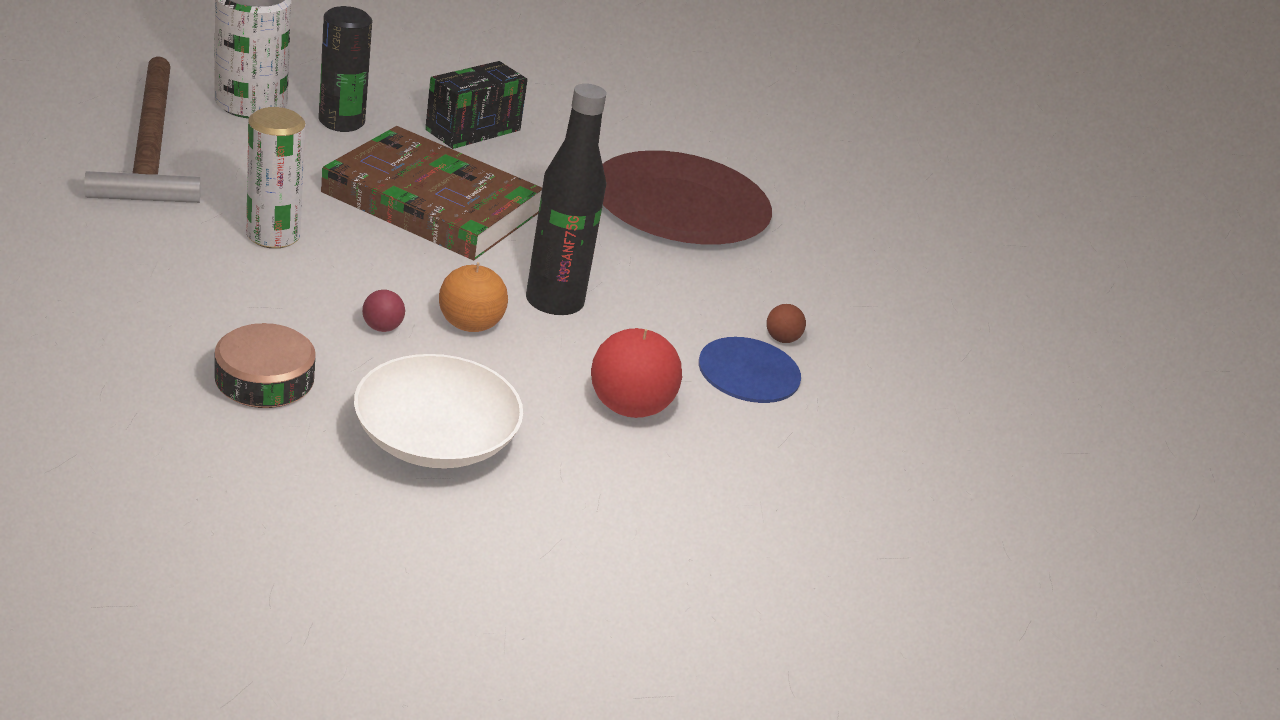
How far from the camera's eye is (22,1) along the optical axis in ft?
5.855

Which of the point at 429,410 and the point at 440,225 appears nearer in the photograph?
the point at 429,410

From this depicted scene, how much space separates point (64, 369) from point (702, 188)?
756 millimetres

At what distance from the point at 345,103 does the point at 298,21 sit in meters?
0.305

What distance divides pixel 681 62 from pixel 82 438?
42.04 inches

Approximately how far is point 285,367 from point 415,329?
0.551ft

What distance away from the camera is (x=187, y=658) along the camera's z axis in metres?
1.012

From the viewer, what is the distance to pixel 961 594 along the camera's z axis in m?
1.207

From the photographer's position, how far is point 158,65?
5.439 feet

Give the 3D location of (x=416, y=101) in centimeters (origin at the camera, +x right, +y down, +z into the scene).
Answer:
(-27.1, -31.4, 175.3)

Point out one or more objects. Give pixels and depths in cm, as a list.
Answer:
- book [432, 191]: 152.6 cm
- can [344, 68]: 160.9 cm

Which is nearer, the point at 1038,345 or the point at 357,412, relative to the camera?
the point at 357,412

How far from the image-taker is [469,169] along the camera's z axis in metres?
1.578

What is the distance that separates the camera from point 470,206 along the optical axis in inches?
59.65

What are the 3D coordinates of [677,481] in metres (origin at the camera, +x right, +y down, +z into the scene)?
(0.033, 0.106, 1.261)

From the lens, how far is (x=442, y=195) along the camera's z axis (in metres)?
1.523

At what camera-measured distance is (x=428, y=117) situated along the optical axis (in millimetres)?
1685

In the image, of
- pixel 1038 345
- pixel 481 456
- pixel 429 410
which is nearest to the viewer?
pixel 481 456
